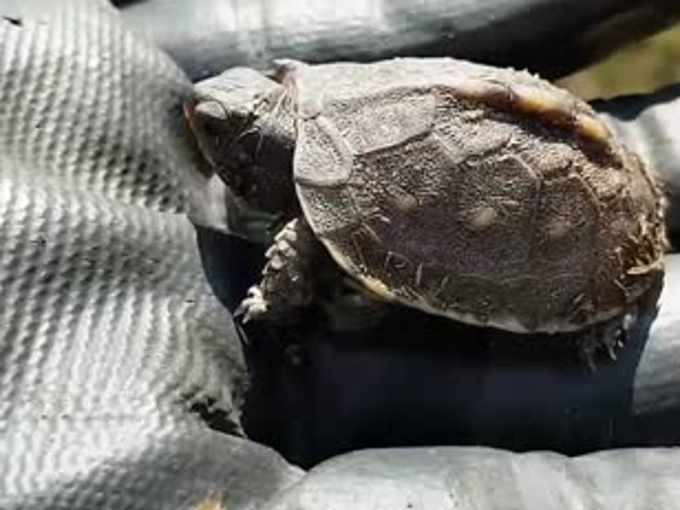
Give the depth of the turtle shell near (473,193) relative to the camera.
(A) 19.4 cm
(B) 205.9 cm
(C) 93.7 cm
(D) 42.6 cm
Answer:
A
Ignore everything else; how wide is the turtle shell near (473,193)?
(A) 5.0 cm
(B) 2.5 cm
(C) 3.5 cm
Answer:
B
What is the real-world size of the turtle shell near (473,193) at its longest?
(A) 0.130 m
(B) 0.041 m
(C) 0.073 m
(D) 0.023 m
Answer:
B
